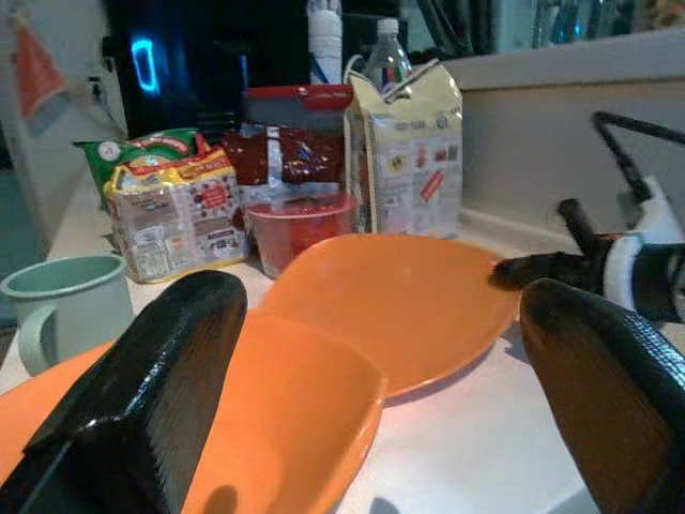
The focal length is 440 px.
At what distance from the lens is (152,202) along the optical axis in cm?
47.9

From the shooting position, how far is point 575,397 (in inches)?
3.17

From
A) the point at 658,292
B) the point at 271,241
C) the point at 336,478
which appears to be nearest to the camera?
the point at 336,478

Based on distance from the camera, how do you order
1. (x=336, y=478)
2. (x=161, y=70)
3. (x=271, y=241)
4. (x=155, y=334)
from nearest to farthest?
(x=155, y=334) → (x=336, y=478) → (x=271, y=241) → (x=161, y=70)

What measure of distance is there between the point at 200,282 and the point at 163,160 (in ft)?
1.70

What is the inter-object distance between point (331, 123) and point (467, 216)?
0.753 feet

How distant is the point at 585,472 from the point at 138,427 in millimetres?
77

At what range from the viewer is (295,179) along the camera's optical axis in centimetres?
55.2

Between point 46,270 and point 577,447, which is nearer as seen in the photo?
point 577,447

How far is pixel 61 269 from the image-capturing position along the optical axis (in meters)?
0.36

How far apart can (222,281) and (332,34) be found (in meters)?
0.70

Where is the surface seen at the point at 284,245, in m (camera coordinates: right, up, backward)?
(-0.069, 0.010, -0.477)

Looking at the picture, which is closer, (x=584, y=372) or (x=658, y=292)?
(x=584, y=372)

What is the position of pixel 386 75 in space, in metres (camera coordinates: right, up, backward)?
(0.054, 0.240, -0.579)

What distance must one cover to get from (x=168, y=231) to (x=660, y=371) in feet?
1.65

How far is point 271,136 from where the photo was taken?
1.748ft

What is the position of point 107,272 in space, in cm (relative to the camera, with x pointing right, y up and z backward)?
(-19.7, -1.4, -35.6)

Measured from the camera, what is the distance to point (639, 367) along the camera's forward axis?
64 millimetres

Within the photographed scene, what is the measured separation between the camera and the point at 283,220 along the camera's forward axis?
1.516 ft

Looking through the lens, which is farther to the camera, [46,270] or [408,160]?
[408,160]

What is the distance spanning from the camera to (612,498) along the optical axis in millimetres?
72

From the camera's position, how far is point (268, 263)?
0.50 meters

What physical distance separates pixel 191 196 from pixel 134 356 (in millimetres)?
466
